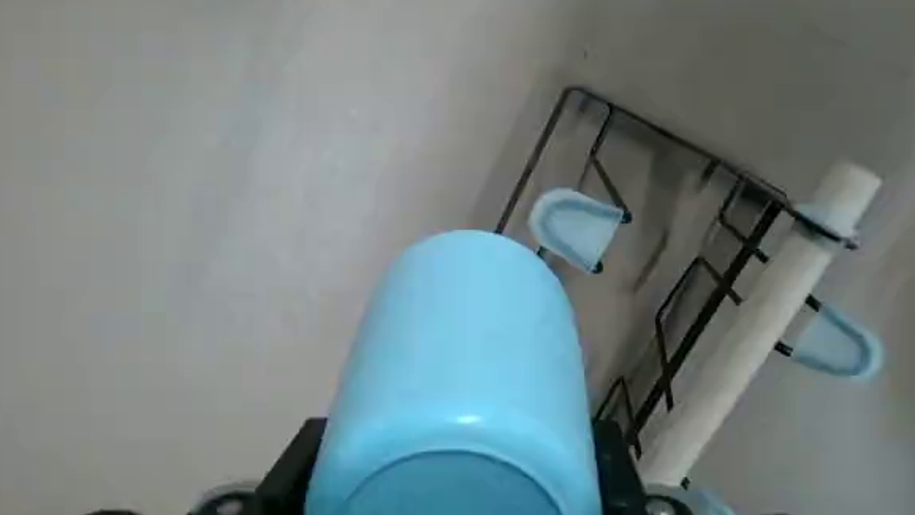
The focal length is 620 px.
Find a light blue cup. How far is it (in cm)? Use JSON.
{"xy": [455, 504], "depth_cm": 10.8}
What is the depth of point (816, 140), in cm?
33.0
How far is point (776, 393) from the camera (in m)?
0.370
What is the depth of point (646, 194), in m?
0.339
